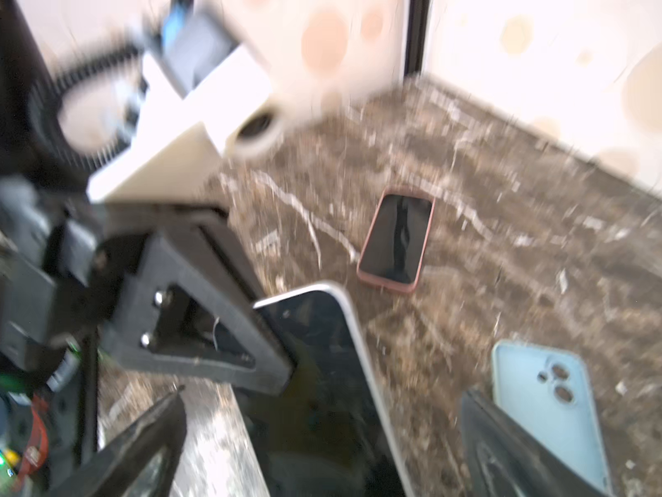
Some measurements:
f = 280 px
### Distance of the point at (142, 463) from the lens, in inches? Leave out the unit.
2.9

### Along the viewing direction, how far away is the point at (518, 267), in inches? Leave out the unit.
13.3

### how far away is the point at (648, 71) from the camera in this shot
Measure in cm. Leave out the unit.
36.1

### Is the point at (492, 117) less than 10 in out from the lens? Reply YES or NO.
NO.

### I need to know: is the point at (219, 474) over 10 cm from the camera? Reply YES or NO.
YES.

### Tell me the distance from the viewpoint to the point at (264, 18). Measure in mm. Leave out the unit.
474

